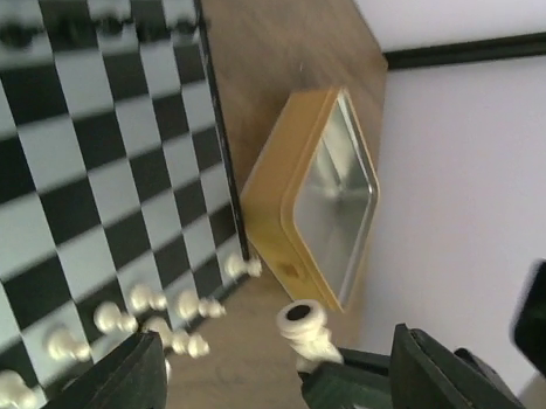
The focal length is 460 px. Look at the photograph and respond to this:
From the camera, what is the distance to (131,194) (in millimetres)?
288

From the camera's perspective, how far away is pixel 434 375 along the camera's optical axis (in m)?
0.076

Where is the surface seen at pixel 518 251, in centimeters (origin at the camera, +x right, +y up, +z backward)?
(36.7, -7.1, -68.0)

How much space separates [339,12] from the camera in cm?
61.3

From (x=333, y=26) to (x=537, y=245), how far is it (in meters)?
0.435

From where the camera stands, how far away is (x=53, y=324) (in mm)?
244

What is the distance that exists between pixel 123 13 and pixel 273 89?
0.211 metres

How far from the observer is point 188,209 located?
1.102 ft

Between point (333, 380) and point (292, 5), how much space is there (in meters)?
0.437

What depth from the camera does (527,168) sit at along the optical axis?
700 mm

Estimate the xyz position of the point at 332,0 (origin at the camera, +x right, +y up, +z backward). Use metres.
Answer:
(0.078, 0.268, -0.592)

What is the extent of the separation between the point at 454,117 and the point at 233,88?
50.7 cm

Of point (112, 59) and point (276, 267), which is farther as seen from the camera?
point (276, 267)

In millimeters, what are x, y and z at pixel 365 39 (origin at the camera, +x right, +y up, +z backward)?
(144, 258, -705)

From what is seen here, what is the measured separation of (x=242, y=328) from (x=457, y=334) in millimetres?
412

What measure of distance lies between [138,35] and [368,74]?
505 millimetres

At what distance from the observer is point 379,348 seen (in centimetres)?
74.6

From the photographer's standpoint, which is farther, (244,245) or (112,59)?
(244,245)

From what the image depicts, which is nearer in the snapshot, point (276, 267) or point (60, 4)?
point (60, 4)

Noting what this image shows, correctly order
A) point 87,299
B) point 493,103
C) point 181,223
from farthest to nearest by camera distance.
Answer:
point 493,103 → point 181,223 → point 87,299

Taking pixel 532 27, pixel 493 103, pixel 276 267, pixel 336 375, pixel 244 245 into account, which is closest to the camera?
pixel 336 375

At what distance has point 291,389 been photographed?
1.719 feet

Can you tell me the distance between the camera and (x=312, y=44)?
543mm
